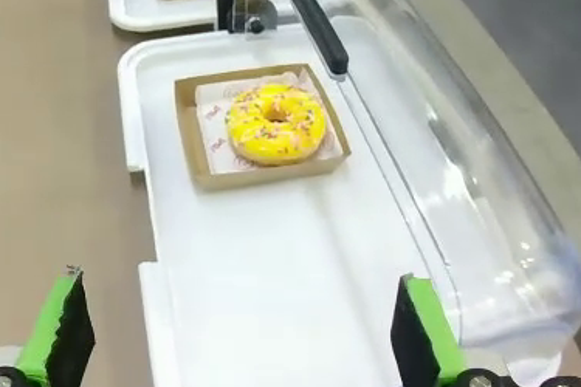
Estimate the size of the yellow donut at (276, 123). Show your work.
Real size: about 9.2 cm
Opposite edges: (226, 124), (326, 124)
Apparent size = 326 - 226 = 100 px
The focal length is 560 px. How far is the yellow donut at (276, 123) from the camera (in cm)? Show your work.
Depth = focal length * real size / apparent size = 560 * 9.2 / 100 = 51.5 cm
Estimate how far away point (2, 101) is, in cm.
59.9
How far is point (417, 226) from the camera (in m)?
0.26
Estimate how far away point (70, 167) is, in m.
0.53
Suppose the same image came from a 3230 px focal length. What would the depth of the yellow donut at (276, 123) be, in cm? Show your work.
Depth = focal length * real size / apparent size = 3230 * 9.2 / 100 = 297.2 cm
